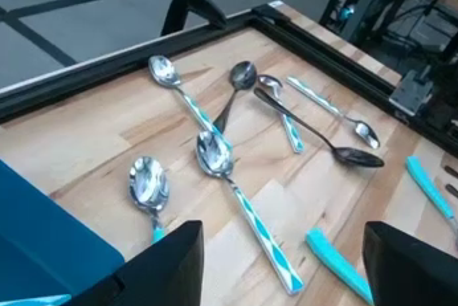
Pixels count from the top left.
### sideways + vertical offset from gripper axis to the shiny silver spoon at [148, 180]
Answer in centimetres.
The in-plane displacement from the gripper axis to the shiny silver spoon at [148, 180] amounts to 10.3 cm to the left and 9.7 cm down.

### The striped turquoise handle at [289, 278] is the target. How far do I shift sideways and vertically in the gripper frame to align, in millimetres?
To center the striped turquoise handle at [289, 278] on the tool axis, the gripper moves 29 mm to the right and 177 mm down.

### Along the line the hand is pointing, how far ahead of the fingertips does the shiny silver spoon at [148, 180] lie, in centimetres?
The fingertips would come level with the shiny silver spoon at [148, 180] after a forward move of 28.1 cm.

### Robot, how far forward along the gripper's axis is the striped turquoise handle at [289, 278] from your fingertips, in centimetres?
Ignoring sideways offset, the striped turquoise handle at [289, 278] is ahead of the fingertips along the tool axis by 23.9 cm.

